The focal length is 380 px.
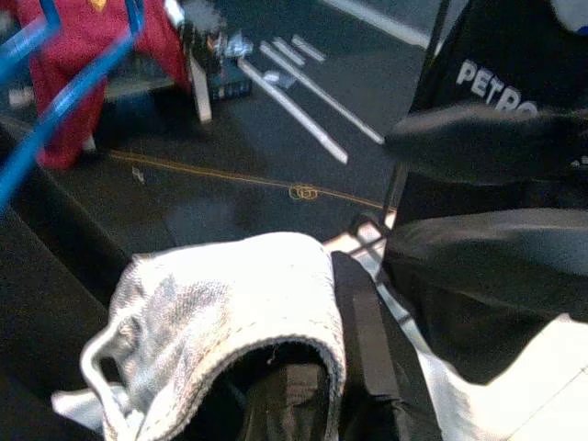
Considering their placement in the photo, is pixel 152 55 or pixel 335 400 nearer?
pixel 335 400

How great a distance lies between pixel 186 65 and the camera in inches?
45.08

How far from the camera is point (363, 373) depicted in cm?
6.2

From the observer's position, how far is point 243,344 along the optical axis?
2.39 inches

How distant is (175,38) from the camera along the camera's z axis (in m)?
1.090

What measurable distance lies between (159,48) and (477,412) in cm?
127.9

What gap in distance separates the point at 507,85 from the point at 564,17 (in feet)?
0.336

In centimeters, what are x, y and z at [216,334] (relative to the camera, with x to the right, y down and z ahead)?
(-1.4, 2.0, 6.6)

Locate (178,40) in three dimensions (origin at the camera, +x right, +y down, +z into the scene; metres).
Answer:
(-0.350, -0.530, 1.093)

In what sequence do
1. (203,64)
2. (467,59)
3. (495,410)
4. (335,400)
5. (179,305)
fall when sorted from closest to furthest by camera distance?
(335,400)
(179,305)
(467,59)
(495,410)
(203,64)

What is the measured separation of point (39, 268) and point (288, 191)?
0.924m

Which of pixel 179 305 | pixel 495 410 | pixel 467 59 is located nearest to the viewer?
pixel 179 305

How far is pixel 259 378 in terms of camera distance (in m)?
0.064

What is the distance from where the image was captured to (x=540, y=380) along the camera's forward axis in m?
0.935

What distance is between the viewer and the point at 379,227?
1.006 metres

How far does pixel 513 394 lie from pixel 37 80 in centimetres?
152.5

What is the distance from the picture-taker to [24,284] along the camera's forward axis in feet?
1.014

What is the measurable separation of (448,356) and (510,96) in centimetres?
52.9

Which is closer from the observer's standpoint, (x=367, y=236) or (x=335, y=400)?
(x=335, y=400)

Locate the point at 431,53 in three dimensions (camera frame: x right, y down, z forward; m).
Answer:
(0.264, -0.330, 0.733)

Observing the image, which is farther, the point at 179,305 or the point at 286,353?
the point at 179,305

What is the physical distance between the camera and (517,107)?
539 millimetres
